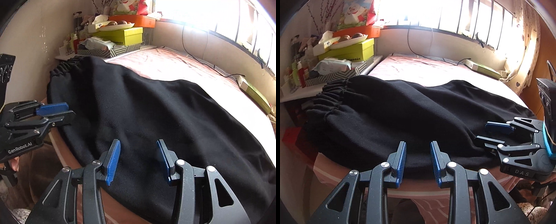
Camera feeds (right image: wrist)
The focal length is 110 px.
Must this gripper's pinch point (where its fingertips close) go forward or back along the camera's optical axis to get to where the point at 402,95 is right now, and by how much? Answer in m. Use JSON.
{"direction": "forward", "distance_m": 0.025}

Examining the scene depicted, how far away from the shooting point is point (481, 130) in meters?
0.170

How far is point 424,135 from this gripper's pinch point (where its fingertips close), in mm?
16

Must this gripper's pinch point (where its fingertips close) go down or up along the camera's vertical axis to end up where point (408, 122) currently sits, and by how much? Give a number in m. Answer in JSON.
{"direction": "up", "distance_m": 0.027}

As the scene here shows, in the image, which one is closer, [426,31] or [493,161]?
[493,161]

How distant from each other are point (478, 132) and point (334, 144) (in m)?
0.225

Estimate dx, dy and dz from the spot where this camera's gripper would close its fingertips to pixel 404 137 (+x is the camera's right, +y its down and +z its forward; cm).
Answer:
(-1.6, -0.8, 0.5)

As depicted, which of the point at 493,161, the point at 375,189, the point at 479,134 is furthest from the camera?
the point at 479,134

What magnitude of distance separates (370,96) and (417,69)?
29.1cm

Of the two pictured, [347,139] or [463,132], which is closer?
[347,139]

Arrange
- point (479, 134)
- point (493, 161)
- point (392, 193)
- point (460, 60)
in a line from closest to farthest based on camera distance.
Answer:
point (392, 193) < point (493, 161) < point (479, 134) < point (460, 60)

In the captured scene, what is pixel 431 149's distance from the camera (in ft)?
0.367

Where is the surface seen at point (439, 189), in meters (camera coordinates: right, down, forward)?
(0.026, 0.085, 0.101)

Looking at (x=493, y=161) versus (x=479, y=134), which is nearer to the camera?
(x=493, y=161)

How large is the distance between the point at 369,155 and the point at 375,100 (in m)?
0.088

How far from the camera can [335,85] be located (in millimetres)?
152

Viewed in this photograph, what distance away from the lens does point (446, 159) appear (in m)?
0.086

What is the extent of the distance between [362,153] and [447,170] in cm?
8.7

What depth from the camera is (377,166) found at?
0.076 metres

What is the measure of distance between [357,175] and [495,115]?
0.826 ft

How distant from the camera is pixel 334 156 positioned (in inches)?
3.98

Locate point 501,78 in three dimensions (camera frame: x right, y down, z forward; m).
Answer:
(0.732, -0.339, 0.669)

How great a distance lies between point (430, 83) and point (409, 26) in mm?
559

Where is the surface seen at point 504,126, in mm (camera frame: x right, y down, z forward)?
(152, 16, 140)

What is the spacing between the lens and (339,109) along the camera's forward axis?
12.6cm

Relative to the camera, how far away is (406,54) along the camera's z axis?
61.1 centimetres

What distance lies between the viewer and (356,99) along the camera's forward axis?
0.150 meters
